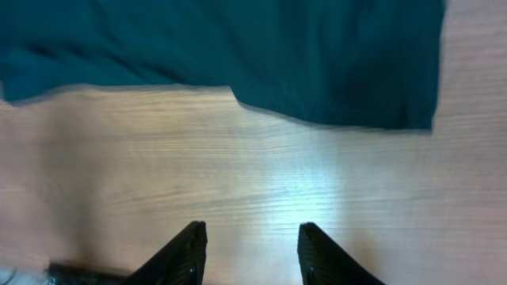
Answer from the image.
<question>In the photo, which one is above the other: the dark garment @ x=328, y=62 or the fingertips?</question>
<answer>the dark garment @ x=328, y=62</answer>
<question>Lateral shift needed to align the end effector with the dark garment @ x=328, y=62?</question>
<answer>right: 7.6 centimetres</answer>
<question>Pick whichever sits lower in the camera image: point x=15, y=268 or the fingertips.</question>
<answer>point x=15, y=268</answer>
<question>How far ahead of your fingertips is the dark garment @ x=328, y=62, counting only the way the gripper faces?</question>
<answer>19.4 centimetres</answer>
